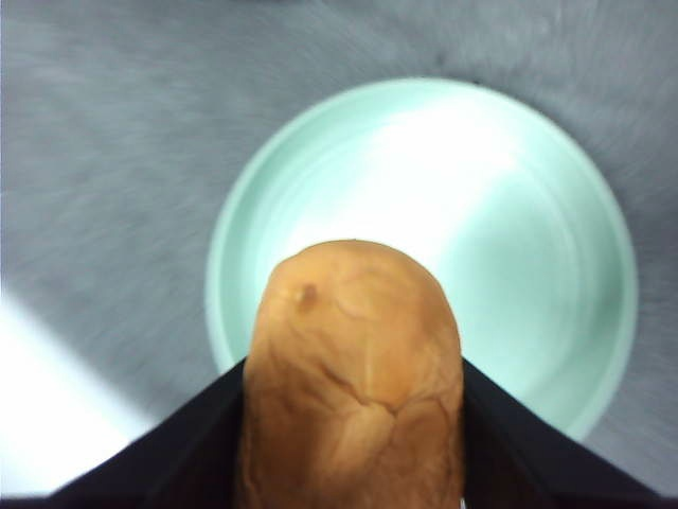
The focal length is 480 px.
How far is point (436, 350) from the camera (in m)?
0.092
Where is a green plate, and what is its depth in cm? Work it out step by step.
Location: (441, 170)
Opposite edges: (226, 204), (636, 283)
Size in pixels = √((636 - 226)² + (283 - 204)²) = 418 px
Physical size ≈ 19.7 cm
Distance = focal length × physical size / size in pixels = 480 × 19.7 / 418 = 22.6 cm
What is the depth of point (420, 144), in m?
0.251
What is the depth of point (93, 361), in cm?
26.9
